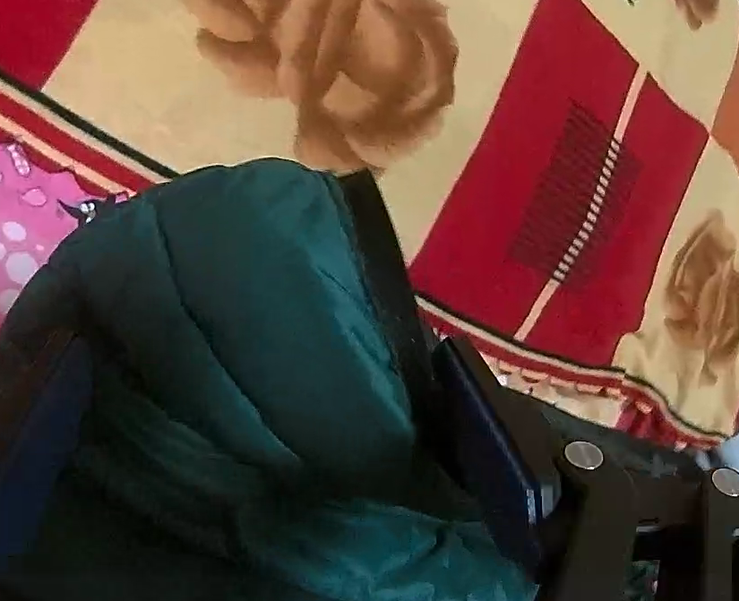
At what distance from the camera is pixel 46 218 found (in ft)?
0.885

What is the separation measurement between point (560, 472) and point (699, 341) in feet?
2.011

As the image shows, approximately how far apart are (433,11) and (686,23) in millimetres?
304

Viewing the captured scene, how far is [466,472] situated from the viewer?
10.1 cm

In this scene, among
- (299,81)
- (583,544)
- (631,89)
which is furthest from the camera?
(631,89)

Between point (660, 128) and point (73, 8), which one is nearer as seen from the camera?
point (73, 8)

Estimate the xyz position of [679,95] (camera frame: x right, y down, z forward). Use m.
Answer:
(0.321, -0.184, 0.464)

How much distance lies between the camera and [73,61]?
0.872 feet

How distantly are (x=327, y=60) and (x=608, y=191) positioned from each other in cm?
28.6

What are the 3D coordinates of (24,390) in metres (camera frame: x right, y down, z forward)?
(-0.058, 0.018, 0.081)

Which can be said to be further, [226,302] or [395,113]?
[395,113]

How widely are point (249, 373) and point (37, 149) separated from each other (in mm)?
254

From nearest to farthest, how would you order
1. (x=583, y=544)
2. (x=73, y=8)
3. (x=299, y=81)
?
(x=583, y=544) → (x=73, y=8) → (x=299, y=81)

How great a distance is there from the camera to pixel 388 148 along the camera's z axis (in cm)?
36.3

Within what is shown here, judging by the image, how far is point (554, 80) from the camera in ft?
1.316

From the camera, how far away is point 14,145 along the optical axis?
267 millimetres

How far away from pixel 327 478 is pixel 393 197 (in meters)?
0.288

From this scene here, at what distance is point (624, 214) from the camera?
48.0cm

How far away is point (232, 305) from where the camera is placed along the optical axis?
4.30 inches

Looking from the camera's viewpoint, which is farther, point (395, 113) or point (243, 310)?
point (395, 113)

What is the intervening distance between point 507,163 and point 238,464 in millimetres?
352

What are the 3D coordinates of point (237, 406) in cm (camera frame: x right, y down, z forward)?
(-2.6, 2.2, 10.9)

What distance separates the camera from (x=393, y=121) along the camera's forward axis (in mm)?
358
